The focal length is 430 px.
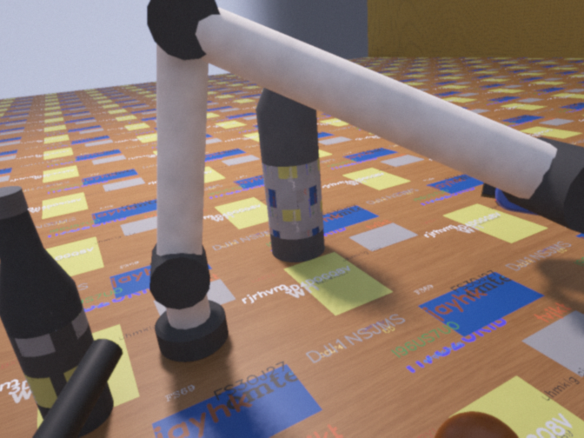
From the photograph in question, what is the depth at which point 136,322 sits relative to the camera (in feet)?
1.845

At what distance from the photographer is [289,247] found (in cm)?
66.5

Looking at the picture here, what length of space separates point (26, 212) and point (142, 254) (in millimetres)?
410

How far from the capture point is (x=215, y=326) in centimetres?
48.5

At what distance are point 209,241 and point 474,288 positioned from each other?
444 mm

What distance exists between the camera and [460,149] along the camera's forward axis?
1.104 feet

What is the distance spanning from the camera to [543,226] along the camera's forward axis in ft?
2.347

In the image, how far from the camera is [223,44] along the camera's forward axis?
1.200 ft

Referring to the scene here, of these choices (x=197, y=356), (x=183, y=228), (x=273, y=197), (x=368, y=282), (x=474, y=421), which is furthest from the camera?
(x=273, y=197)

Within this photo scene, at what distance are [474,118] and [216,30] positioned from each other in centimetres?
22.4

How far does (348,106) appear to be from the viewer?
1.156 ft

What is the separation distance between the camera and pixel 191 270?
447 mm

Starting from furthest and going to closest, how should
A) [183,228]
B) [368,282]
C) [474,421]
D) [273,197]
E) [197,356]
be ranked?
[273,197], [368,282], [197,356], [183,228], [474,421]

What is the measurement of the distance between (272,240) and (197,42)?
0.368 m

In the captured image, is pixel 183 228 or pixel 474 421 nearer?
pixel 474 421

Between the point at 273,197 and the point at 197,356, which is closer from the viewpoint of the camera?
the point at 197,356

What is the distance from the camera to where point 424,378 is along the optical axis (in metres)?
0.430

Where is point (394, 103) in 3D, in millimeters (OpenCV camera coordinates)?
(81, -91, 341)

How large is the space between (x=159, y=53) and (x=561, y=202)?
352mm

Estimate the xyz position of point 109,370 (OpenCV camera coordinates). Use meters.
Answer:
(-0.120, 0.099, 0.286)

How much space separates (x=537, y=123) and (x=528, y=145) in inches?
49.99

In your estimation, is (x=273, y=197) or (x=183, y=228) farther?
(x=273, y=197)

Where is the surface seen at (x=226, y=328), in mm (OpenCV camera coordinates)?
(-77, 128, 508)
